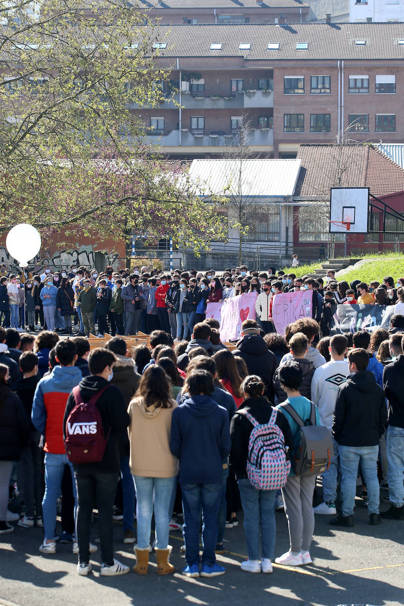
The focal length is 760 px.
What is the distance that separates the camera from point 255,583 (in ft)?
20.3

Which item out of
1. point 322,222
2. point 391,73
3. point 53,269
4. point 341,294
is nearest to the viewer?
point 341,294

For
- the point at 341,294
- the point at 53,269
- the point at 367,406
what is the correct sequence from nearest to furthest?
the point at 367,406 < the point at 341,294 < the point at 53,269

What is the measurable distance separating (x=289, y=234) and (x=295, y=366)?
42611 millimetres

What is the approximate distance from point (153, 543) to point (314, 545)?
151 centimetres

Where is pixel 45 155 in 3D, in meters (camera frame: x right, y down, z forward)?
(-3.61, -3.41, 17.56)

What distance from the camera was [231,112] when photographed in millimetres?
69200

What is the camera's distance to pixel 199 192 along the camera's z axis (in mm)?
21763

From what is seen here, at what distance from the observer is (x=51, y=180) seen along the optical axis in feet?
57.6

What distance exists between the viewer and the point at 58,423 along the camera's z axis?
688 centimetres

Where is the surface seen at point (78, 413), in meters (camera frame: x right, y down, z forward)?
(-1.00, 0.90, 6.21)

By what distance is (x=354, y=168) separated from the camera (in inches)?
2017

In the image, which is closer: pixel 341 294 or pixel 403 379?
pixel 403 379

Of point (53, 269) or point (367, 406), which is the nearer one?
point (367, 406)

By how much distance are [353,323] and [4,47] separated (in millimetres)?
9755

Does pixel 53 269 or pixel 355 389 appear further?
pixel 53 269

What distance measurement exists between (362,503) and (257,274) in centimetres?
1326

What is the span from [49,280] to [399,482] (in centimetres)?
1797

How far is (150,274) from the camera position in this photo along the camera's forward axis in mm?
24800

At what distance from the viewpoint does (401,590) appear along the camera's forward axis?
608cm

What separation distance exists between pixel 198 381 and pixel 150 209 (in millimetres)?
14210

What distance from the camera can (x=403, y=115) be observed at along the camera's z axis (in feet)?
217

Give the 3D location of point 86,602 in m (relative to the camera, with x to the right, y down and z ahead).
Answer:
(-0.87, 2.27, 5.77)
